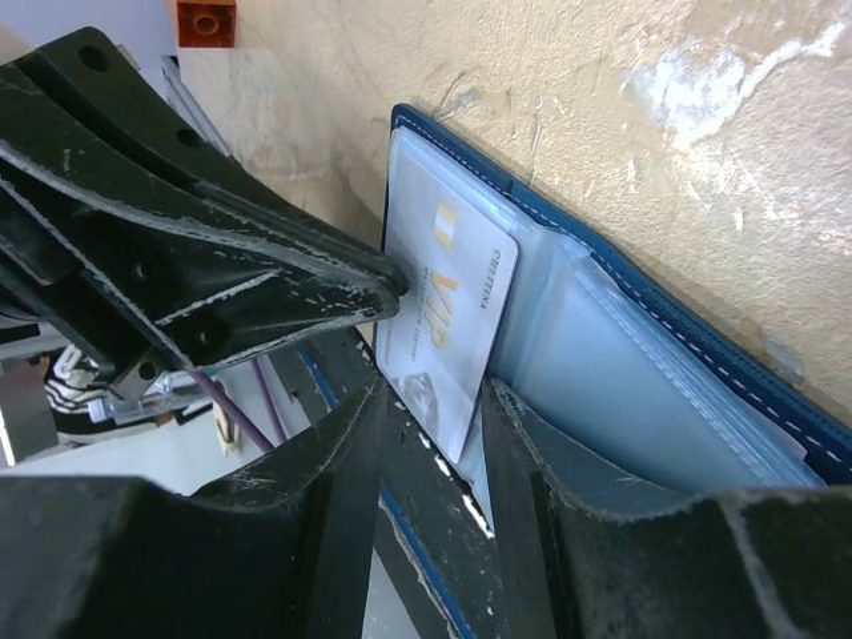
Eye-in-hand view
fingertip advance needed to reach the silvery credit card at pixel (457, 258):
0.9 inches
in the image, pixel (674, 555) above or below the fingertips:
below
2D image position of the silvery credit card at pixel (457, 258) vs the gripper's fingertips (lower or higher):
higher
